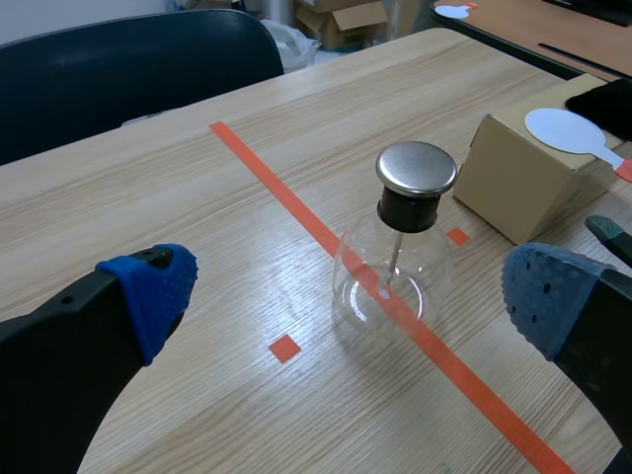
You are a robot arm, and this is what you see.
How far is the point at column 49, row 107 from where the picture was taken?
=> 51.7 centimetres
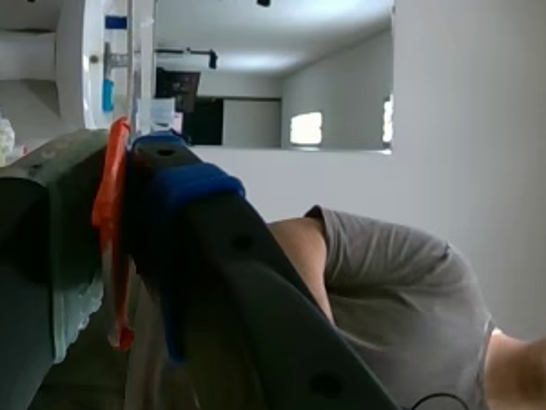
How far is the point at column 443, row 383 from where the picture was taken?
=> 112.1 centimetres
